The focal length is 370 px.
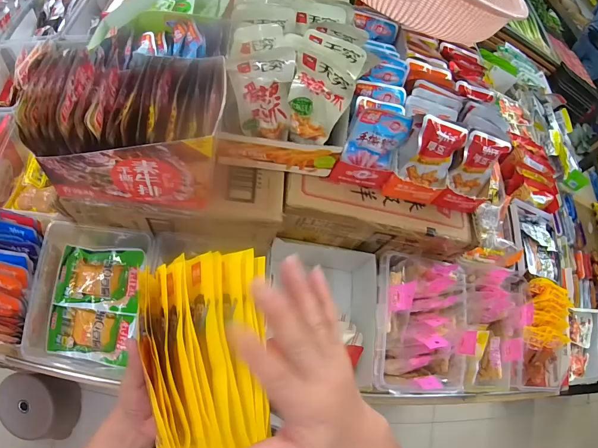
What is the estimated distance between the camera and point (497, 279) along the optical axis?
1.863 feet

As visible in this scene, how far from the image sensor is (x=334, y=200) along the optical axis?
45.5 centimetres

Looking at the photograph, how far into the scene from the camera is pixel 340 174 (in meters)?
0.455

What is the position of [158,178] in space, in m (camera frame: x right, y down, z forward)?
(-0.135, -0.047, 0.338)

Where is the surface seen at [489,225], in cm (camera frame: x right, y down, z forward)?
(34.2, -0.6, 59.0)

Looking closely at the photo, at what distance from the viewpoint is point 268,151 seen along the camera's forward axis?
412mm

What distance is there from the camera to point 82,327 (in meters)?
0.434

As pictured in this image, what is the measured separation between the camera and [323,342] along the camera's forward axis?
23.2 centimetres

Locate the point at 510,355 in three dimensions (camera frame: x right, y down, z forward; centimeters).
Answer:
(38.8, 21.1, 54.1)

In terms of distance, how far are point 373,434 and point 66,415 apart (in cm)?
106.2

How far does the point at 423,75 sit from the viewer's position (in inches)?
16.80

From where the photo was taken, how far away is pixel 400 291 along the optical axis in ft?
1.591

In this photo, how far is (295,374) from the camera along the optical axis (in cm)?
20.5

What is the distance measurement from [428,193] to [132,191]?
359 millimetres

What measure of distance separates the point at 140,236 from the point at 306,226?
0.224 m

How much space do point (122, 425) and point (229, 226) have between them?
0.882ft
